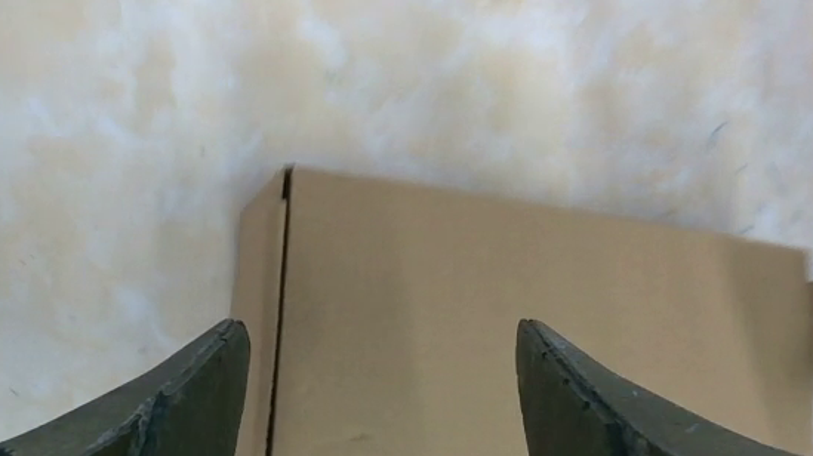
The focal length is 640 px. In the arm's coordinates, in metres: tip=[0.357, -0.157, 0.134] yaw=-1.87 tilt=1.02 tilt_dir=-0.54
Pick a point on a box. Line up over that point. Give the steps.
Box: pixel (394, 273)
Where the gripper would land: (318, 333)
Gap right in the picture: about 0.026 m
Gap up in the picture: about 0.020 m
Picture right, in the arm's axes = (cos(yaw), sin(yaw)) = (cos(-1.87), sin(-1.87)) = (-0.295, -0.956)
Picture up, in the arm's axes = (-sin(yaw), cos(yaw)) = (0.956, -0.295)
Move = gap right * picture right + gap up * picture up = 0.026 * (-0.295, -0.956) + 0.020 * (0.956, -0.295) = (0.011, -0.031) m
New position = tip + move = (0.357, -0.157) + (0.011, -0.031) = (0.368, -0.188) m
Distance to move = sqrt(0.011^2 + (-0.031)^2) = 0.033 m
Lined up to begin with (within 0.02 m)? 0.033 >= 0.02, so no
